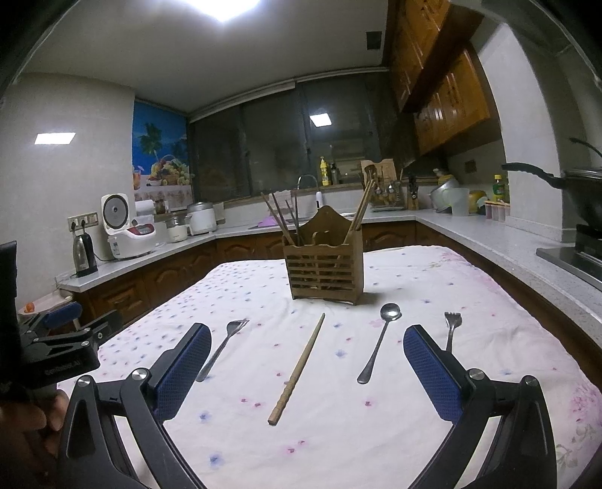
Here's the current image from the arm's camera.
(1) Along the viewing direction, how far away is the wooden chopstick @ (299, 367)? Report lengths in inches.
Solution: ~10.8 in
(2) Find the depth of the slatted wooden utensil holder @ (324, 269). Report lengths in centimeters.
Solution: ~44.0 cm
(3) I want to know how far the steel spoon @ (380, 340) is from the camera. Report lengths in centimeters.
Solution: ~30.3 cm
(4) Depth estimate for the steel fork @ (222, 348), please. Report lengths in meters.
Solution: ~0.325 m
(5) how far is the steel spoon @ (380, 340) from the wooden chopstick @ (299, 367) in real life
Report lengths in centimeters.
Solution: ~12.0 cm
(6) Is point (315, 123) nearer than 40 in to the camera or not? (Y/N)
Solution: N
